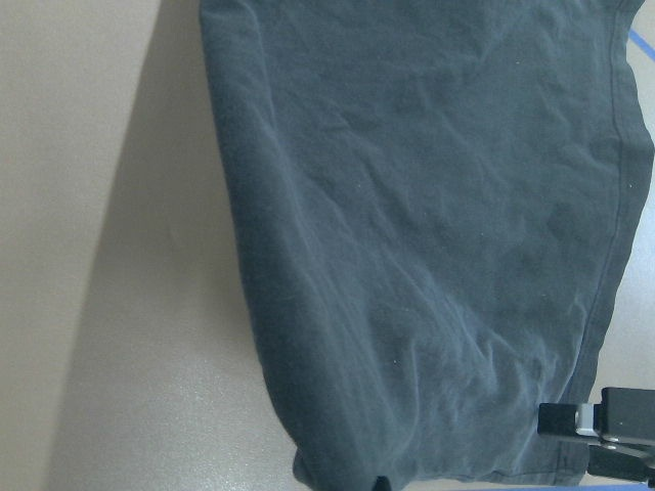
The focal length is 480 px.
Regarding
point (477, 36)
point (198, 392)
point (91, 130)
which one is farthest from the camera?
point (477, 36)

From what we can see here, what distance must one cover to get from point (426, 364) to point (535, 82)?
0.218 metres

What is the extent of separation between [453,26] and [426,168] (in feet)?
0.296

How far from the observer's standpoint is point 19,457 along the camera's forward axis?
0.179 m

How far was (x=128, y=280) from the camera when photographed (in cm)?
19.9

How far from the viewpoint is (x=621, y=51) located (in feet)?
1.284

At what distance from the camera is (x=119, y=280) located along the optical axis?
0.198m

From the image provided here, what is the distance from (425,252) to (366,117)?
83mm

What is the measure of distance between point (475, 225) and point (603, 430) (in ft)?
0.433

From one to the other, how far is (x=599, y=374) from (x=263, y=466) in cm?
30.2

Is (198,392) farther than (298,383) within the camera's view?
Yes

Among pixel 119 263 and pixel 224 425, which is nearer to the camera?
pixel 119 263

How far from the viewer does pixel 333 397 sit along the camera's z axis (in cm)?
16.8

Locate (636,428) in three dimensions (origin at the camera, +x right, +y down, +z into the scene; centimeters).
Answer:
(16.3, 9.5, 25.0)

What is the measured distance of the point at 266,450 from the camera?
233 mm

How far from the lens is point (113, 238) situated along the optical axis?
0.196m

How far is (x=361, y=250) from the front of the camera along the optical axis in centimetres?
25.3

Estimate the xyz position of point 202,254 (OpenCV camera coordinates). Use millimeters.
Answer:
(-57, 3, 216)

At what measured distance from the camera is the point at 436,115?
287 mm

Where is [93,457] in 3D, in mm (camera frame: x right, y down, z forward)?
(-95, 85, 192)

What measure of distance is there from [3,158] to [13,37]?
0.151 feet

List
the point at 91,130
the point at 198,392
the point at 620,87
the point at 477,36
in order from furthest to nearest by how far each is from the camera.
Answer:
the point at 620,87
the point at 477,36
the point at 198,392
the point at 91,130
